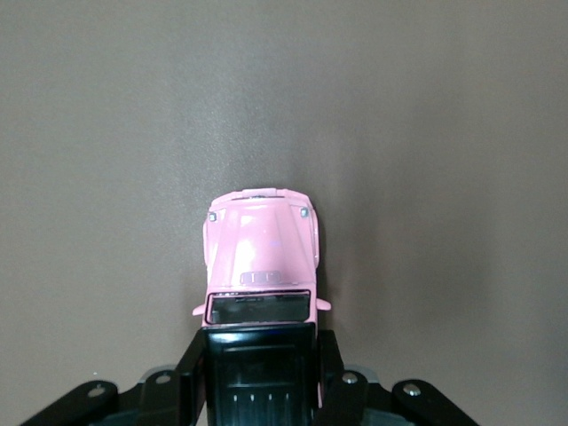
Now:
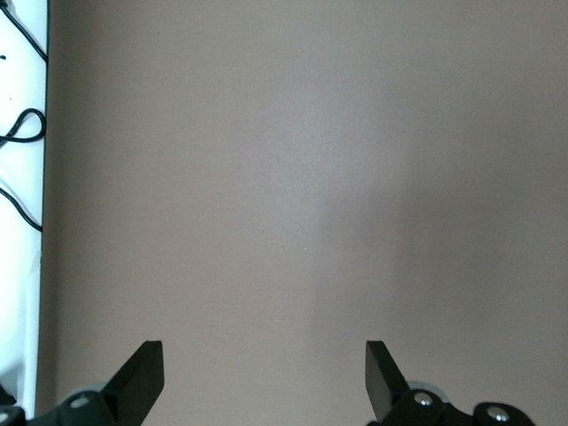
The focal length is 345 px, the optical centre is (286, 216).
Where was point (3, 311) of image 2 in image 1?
out of view
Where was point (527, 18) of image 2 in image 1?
out of view
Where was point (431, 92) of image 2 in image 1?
[289, 13]
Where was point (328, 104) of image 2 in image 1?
[75, 62]
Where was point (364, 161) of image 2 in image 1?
[174, 178]
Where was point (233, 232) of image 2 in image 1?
out of view
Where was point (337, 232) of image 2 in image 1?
[147, 338]
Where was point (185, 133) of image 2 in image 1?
out of view
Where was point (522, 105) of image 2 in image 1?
[470, 20]
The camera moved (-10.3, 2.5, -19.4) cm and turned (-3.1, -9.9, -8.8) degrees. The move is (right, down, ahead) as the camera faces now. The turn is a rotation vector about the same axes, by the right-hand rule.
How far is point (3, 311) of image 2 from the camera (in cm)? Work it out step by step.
Same point in image 1: out of view, so can't triangulate
Depth ≈ 42.1 cm
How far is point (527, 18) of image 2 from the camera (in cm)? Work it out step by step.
Same point in image 1: out of view, so can't triangulate
Depth ≈ 32.2 cm
